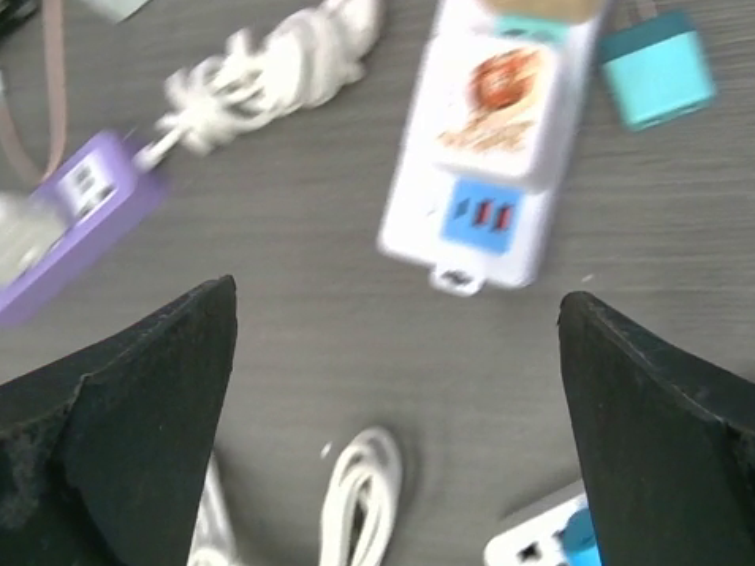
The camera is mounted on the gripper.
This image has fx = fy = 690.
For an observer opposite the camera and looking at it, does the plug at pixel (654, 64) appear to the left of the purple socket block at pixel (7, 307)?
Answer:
yes
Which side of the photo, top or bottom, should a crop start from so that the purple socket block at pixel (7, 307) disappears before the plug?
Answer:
bottom
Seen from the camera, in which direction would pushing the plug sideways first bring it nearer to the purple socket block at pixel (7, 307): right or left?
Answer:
left
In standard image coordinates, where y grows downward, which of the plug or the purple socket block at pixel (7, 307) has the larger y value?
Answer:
the purple socket block
